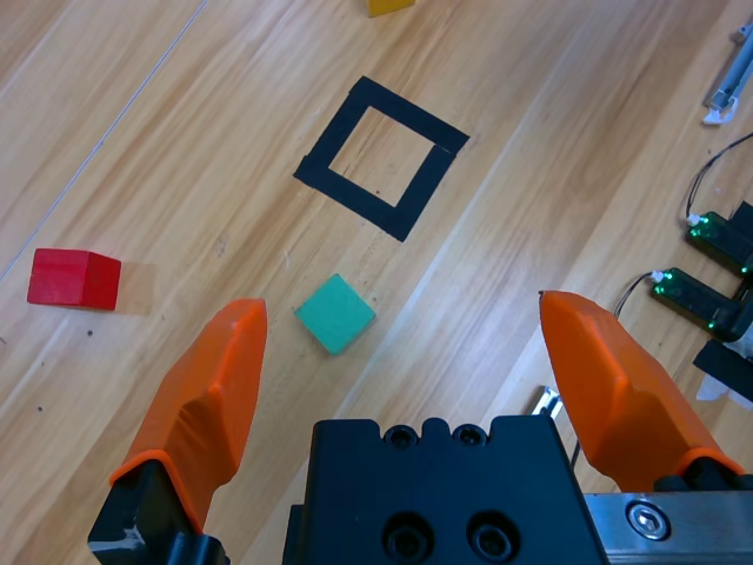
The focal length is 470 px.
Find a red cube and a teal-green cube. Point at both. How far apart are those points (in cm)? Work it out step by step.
Red cube: pixel (68, 277), depth ≈ 32.1 cm
Teal-green cube: pixel (335, 314), depth ≈ 31.0 cm
Difference across the image ≈ 19.0 cm
Depth difference = 32.1 - 31.0 = 1.1 cm
Distance = √(difference across the image² + depth difference²) = √(19.0² + 1.1²) = 19.0 cm
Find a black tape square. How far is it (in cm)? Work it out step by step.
Location: (398, 218)
Edge pixels: (330, 124), (435, 190)
Size in pixels = √((435 - 330)² + (190 - 124)²) = 124 px
Real size ≈ 10.0 cm
Distance = focal length × real size / size in pixels = 470 × 10.0 / 124 = 37.9 cm
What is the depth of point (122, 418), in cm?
34.5
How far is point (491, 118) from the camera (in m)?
0.369
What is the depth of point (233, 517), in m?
0.332
